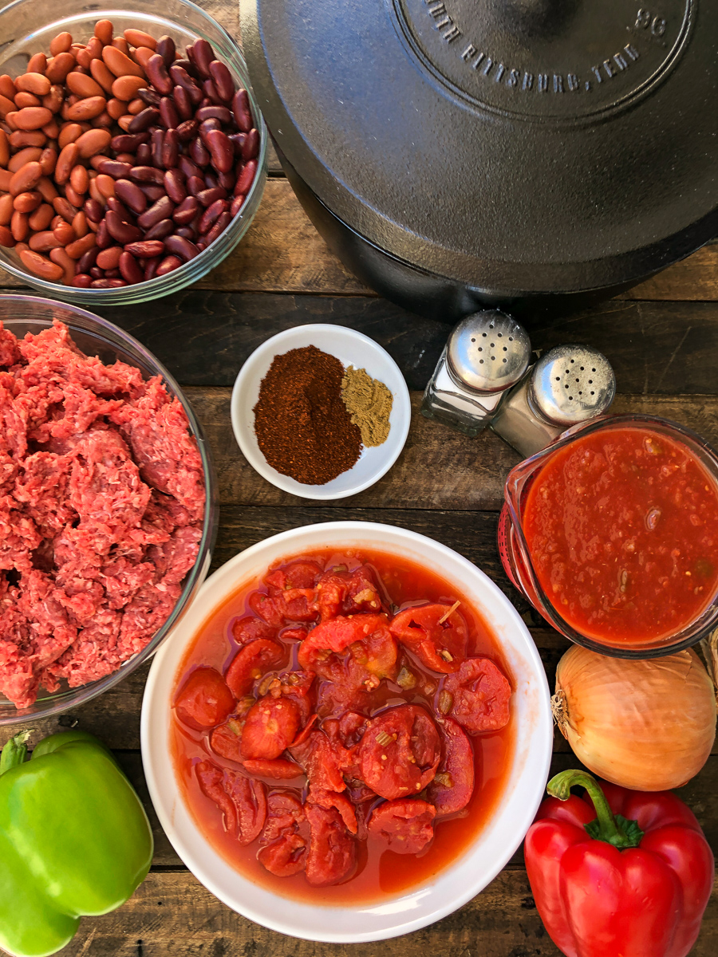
### From where this photo was taken, how far away is the pepper stem at x=603, y=810?
367 mm

### Estimate, in the real 3D scene, the distance from the stainless steel salt shaker at x=477, y=370 to the pepper stem at x=603, y=810.
210 mm

### Say the depth of the spot at x=179, y=255.
353 mm

